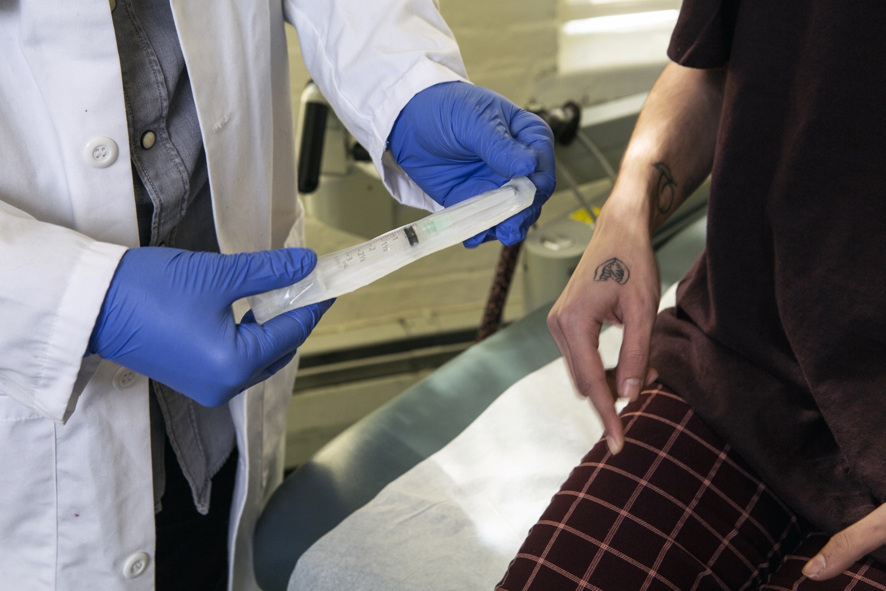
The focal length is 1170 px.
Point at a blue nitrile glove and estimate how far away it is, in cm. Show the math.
Position in the image: (200, 319)
Endpoints: (95, 324), (331, 303)
Apparent span = √((331 − 95)² + (324 − 303)²) = 237 px
Real span ≈ 15.0 cm
Distance = focal length × real span / apparent span = 1170 × 15.0 / 237 = 74.1 cm
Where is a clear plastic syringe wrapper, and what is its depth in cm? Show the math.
Position in the image: (395, 248)
Endpoints: (254, 312), (533, 187)
Apparent span = √((533 − 254)² + (312 − 187)²) = 306 px
Real span ≈ 20.7 cm
Distance = focal length × real span / apparent span = 1170 × 20.7 / 306 = 79.1 cm
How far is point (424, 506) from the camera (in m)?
0.994
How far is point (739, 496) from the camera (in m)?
0.830
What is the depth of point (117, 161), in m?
0.775
